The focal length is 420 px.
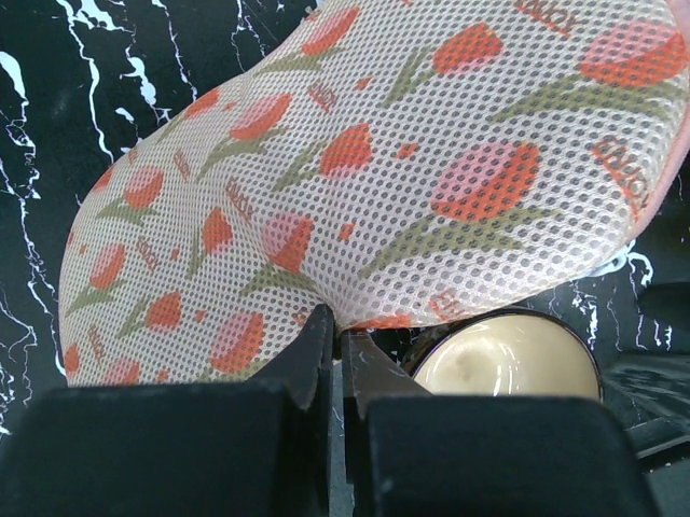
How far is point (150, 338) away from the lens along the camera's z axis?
0.565 feet

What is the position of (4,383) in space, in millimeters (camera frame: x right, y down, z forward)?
(-219, 78, 267)

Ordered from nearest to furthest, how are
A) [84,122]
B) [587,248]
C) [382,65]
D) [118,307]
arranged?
1. [587,248]
2. [382,65]
3. [118,307]
4. [84,122]

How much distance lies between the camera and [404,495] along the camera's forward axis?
0.100 ft

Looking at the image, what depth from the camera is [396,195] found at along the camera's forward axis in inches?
4.73

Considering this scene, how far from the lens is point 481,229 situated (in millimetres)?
109

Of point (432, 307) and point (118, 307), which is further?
point (118, 307)

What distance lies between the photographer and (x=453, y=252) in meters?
0.111

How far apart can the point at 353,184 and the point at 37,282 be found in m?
0.239

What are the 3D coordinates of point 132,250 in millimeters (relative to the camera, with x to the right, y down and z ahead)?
(-96, -5, 186)

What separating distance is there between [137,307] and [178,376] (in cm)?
4.2

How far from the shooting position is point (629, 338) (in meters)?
0.324

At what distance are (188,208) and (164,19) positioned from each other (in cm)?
14.9

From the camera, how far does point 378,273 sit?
4.57 inches

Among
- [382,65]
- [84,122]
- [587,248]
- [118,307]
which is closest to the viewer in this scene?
[587,248]

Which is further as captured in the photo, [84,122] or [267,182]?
[84,122]

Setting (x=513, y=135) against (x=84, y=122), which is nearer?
(x=513, y=135)

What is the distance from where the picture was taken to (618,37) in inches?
4.49

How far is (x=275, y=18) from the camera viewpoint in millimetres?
256

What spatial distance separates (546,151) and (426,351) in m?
0.149

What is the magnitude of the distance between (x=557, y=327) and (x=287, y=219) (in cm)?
18.2

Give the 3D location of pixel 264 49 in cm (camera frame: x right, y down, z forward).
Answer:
(-5.1, -13.2, 25.8)

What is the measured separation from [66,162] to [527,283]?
10.60 inches
